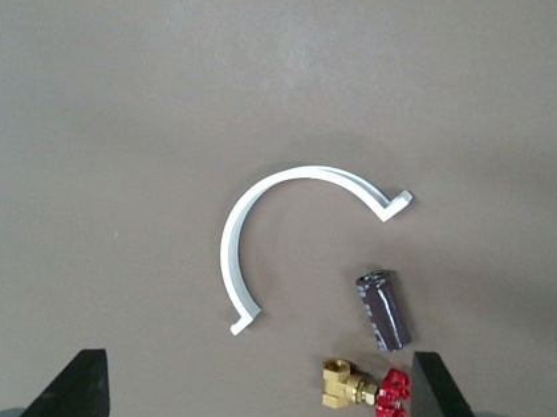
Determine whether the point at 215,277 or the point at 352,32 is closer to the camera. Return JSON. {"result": "point at 352,32"}
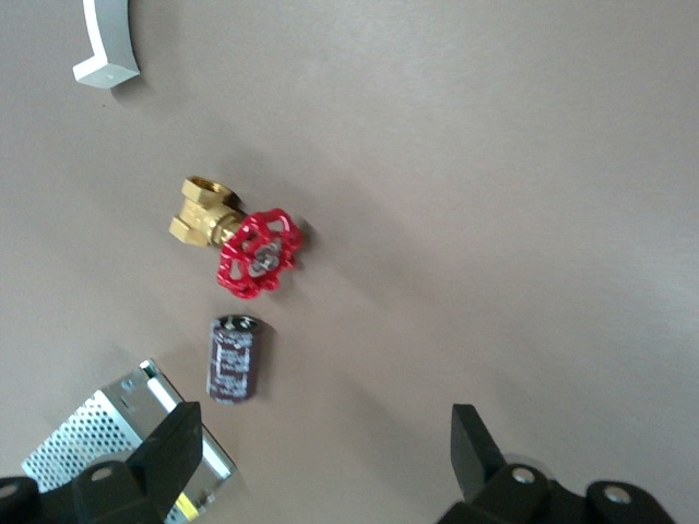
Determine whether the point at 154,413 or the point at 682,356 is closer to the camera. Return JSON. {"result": "point at 682,356"}
